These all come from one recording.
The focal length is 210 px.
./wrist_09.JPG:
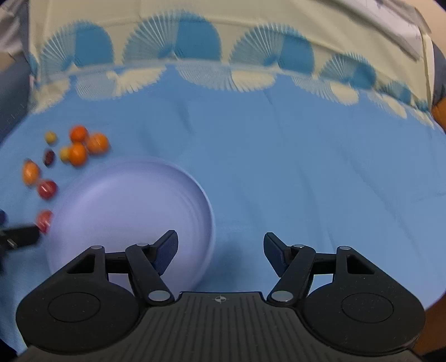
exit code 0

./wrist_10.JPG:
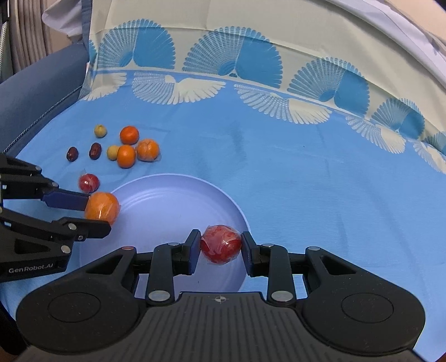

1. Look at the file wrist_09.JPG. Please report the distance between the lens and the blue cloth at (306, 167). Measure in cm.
29
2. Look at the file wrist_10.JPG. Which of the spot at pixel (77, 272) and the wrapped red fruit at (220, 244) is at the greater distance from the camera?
wrapped red fruit at (220, 244)
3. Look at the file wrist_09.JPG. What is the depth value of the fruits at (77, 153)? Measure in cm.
27
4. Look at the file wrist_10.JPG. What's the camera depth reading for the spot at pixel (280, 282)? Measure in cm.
7
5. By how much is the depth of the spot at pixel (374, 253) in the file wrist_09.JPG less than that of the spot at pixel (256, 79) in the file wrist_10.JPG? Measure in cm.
32
